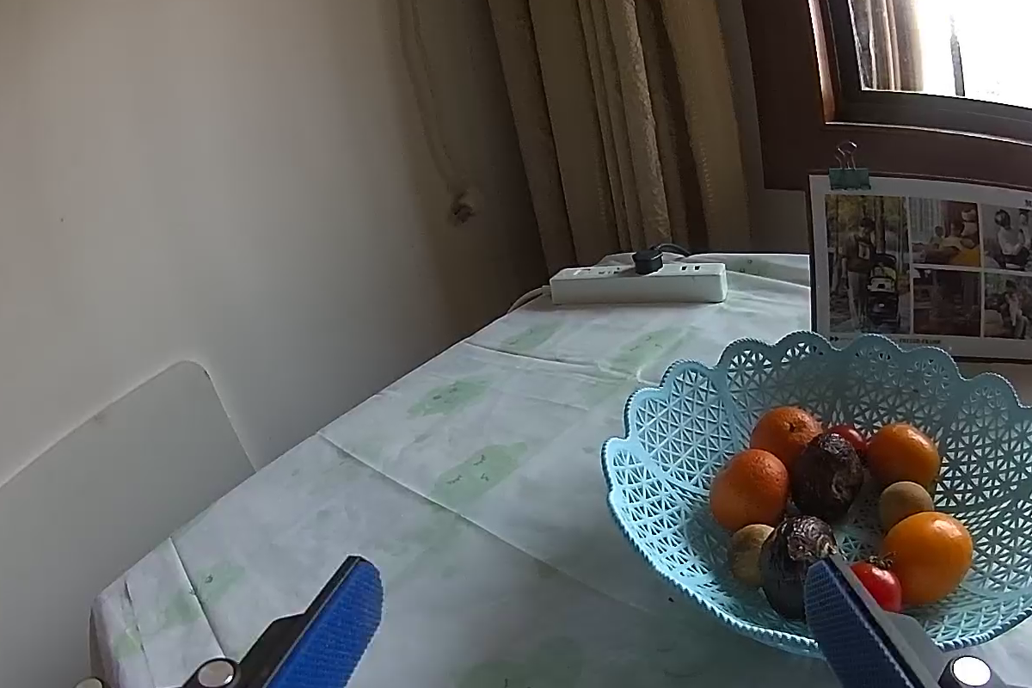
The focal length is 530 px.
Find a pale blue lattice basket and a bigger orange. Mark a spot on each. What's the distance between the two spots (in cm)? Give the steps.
Pale blue lattice basket: at (1003, 481), depth ~ 19.5 cm
Bigger orange: at (749, 493), depth ~ 22.0 cm
Gap across the image ~ 12.9 cm
Depth gap = 22.0 - 19.5 = 2.5 cm
Distance = sqrt(gap across the image**2 + depth gap**2) = sqrt(12.9**2 + 2.5**2) = 13.1 cm
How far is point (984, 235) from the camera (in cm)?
30.9
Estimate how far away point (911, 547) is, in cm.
17.0
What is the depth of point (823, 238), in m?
0.357
